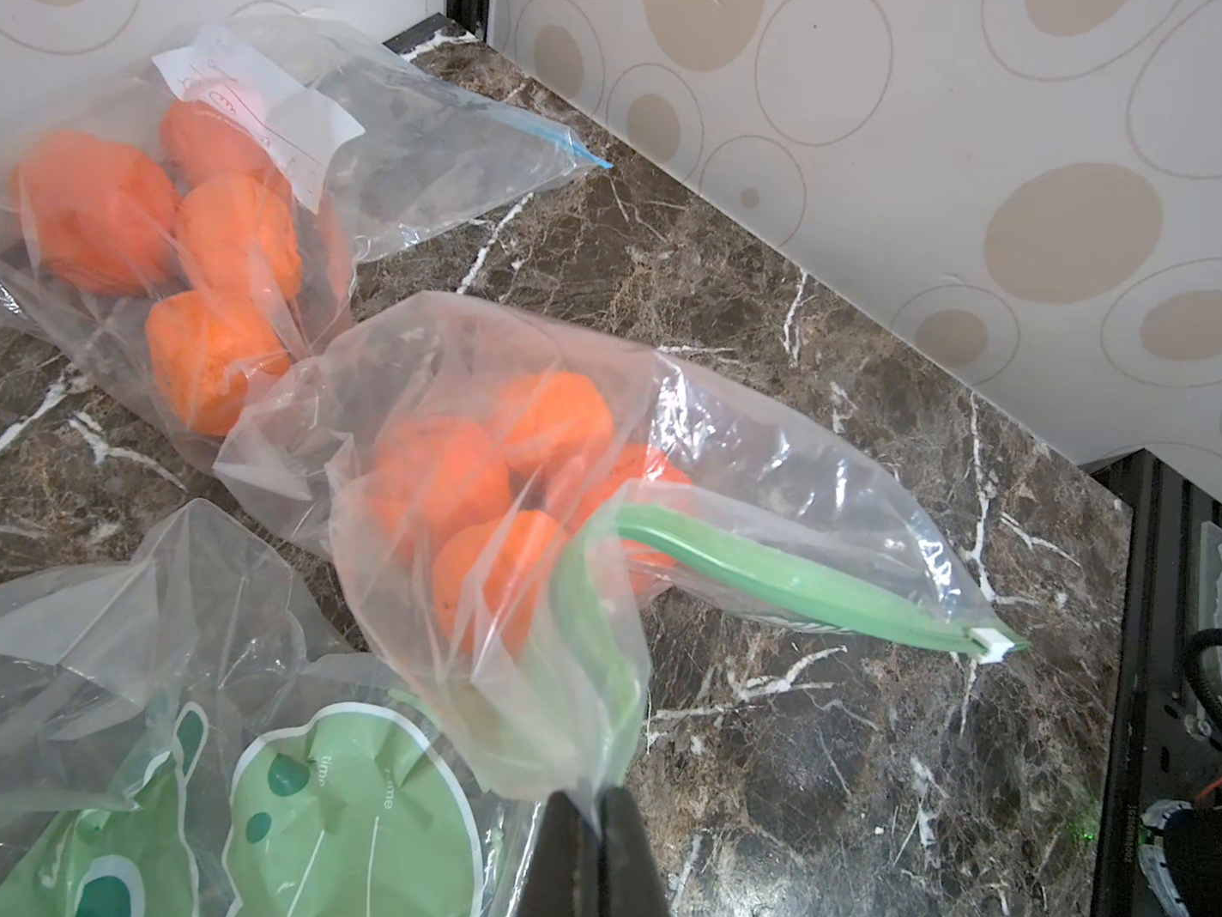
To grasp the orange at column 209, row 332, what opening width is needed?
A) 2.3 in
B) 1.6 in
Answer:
A
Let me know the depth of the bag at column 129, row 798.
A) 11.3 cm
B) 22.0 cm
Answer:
B
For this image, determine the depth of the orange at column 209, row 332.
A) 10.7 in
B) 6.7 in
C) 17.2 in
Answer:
A
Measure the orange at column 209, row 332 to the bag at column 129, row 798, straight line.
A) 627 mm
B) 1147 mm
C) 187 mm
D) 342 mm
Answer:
C
